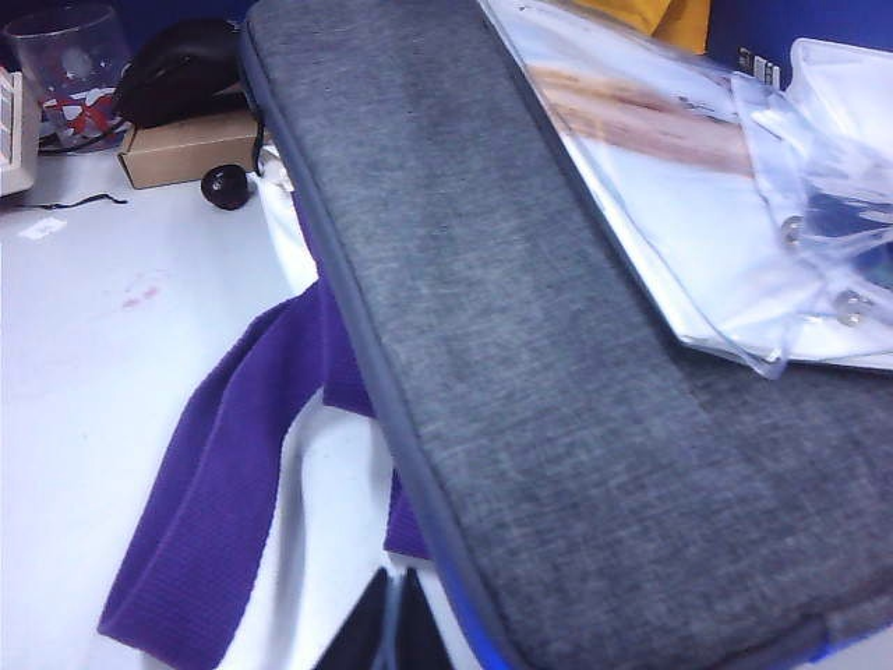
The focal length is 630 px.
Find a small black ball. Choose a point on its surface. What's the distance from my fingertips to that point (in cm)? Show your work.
Where the fingertips would meet: pixel (395, 580), depth ≈ 9.6 cm
Small black ball: pixel (225, 186), depth ≈ 41.2 cm
Forward = object depth − fingertip depth = 41.2 − 9.6 = 31.6 cm
Right of the fingertips ≈ -13.9 cm
Down from the fingertips ≈ -13.2 cm
Straight-line distance = √(forward² + right² + down²) = √(31.6² + (-13.9)² + (-13.2)²) = 37.0 cm
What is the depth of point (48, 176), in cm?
48.7
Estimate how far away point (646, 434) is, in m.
0.158
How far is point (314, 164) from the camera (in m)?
0.262
